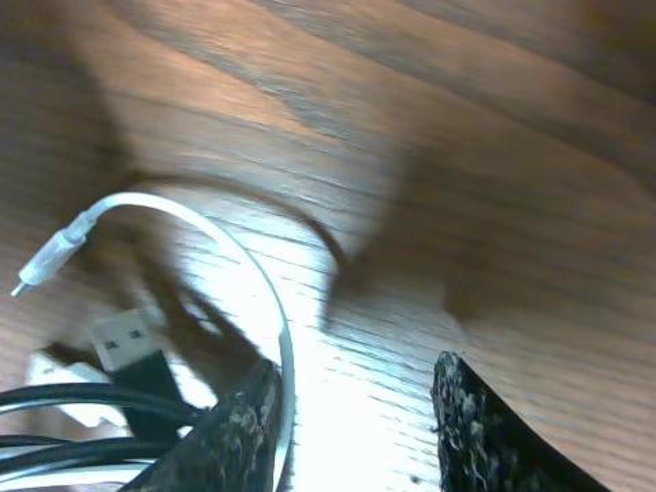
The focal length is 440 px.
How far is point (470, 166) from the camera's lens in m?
0.104

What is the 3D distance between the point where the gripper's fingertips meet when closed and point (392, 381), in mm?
26

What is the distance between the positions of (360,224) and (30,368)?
0.109 meters

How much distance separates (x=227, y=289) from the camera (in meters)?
0.120

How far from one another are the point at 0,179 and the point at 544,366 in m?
0.155

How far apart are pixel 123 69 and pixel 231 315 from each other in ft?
0.227

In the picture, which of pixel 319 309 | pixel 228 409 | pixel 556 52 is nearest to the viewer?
pixel 228 409

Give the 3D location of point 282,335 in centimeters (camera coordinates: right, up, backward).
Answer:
(-1.2, -2.4, -11.9)

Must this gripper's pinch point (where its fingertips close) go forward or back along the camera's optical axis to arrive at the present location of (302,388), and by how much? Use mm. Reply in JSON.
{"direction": "forward", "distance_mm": 27}

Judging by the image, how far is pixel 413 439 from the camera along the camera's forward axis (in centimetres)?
11.9

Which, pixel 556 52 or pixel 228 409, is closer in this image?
pixel 228 409

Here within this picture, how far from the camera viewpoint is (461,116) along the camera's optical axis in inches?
4.02

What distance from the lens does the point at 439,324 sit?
112mm

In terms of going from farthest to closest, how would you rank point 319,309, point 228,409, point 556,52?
point 319,309, point 556,52, point 228,409

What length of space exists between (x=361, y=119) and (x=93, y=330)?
96 mm

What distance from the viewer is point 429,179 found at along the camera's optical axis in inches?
4.17

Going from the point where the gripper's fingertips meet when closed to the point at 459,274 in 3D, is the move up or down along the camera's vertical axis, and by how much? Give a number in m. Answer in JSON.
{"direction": "up", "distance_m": 0.028}

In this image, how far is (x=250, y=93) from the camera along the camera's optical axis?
0.360ft

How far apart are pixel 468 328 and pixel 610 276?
0.117ft

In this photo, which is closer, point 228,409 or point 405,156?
point 228,409

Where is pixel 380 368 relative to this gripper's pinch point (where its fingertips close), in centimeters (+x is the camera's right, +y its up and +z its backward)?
(1.0, 0.2, -2.2)

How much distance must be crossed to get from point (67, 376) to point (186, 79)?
0.092 metres

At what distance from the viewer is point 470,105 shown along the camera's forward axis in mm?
101

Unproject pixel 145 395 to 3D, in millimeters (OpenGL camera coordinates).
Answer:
(-49, -41, -122)

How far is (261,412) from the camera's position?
76 millimetres

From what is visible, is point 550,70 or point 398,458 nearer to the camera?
point 550,70

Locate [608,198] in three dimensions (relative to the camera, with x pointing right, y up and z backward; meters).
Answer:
(0.065, 0.011, -0.100)
